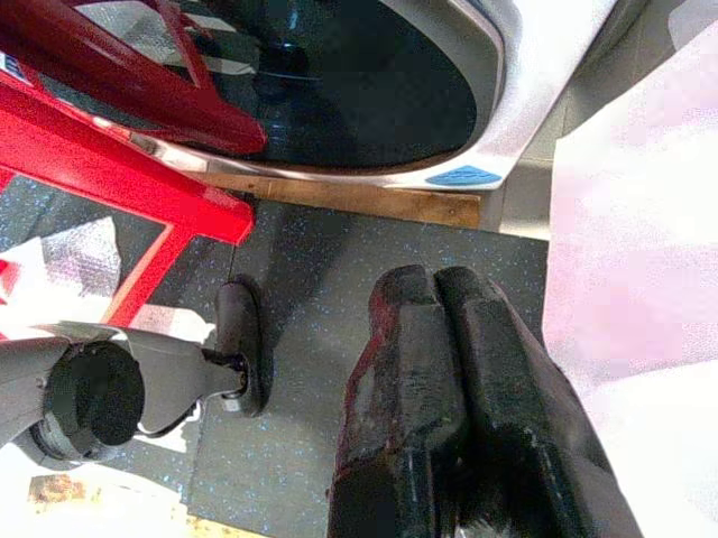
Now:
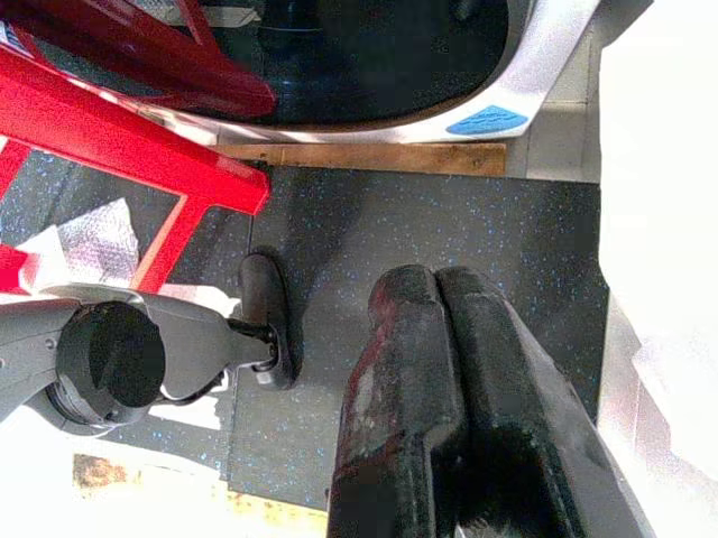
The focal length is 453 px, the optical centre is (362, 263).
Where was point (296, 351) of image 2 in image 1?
[266, 380]
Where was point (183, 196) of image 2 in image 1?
[168, 225]
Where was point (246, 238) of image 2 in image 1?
[227, 266]
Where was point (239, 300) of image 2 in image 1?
[215, 327]
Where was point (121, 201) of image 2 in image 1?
[108, 219]
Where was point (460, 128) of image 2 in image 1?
[438, 180]
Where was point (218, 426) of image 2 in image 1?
[183, 449]
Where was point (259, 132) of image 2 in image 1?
[248, 166]
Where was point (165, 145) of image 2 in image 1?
[156, 178]
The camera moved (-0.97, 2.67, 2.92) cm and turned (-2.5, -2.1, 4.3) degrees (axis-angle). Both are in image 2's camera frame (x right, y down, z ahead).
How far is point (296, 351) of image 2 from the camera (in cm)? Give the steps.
Match in image 1: (266, 380)
Lens distortion: small
Without the rotation = (266, 380) rotated by (2.5, 2.1, -4.3) degrees = (292, 365)
Shift in y = 365 - 351 = 14 px
Pixels from centre = 365 - 263 = 102 px
Depth = (focal length * move down - pixels from centre * move ahead) / shift = (453 * 2.67 - 102 * 2.92) / 14 = (1209.51 - 297.84) / 14 = 911.67 / 14 = 65.1 cm
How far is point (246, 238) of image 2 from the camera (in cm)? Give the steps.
Match in image 1: (227, 266)
Lens distortion: small
Without the rotation = (227, 266) rotated by (2.5, 2.1, -4.3) degrees = (245, 256)
Shift in y = 256 - 238 = 18 px
Pixels from centre = 256 - 263 = -7 px
Depth = (focal length * move down - pixels from centre * move ahead) / shift = (453 * 2.67 - (-7) * 2.92) / 18 = (1209.51 - (-20.44)) / 18 = 1229.95 / 18 = 68.3 cm
